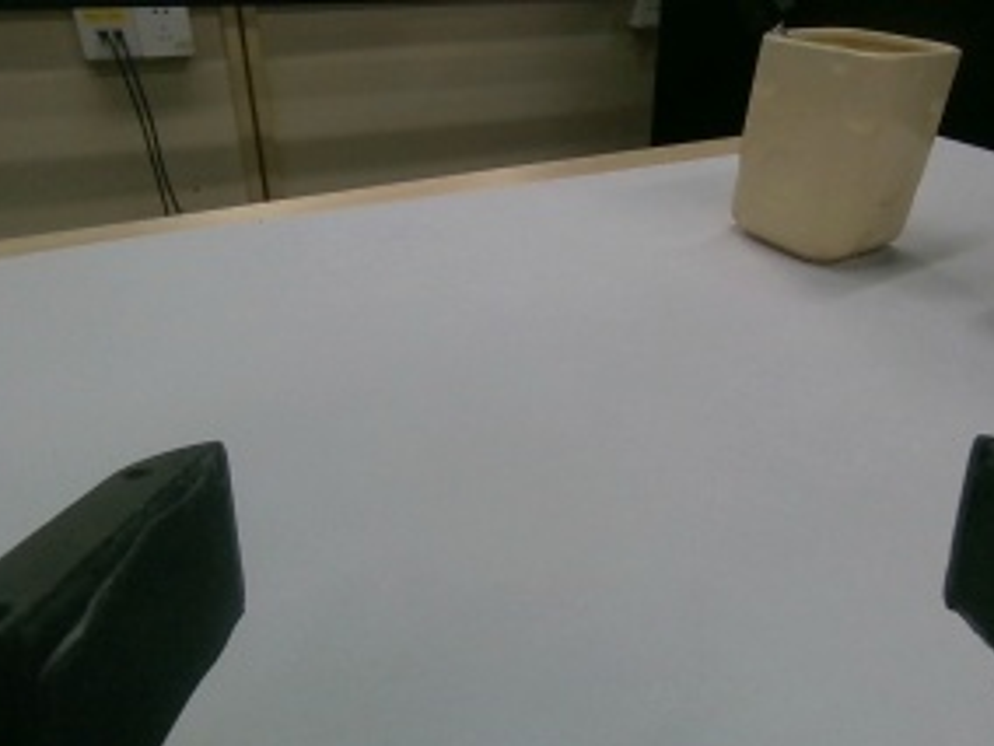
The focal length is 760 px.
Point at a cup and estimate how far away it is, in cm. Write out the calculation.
Location: (848, 92)
Edge pixels: (745, 125), (927, 162)
Size in the image = √((927 - 745)² + (162 - 125)²) = 186 px
Physical size ≈ 9.9 cm
Distance from the camera = focal length × physical size / size in the image = 760 × 9.9 / 186 = 40.5 cm
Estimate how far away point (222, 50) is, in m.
1.33
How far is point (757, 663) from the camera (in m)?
0.20
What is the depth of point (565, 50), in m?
1.68
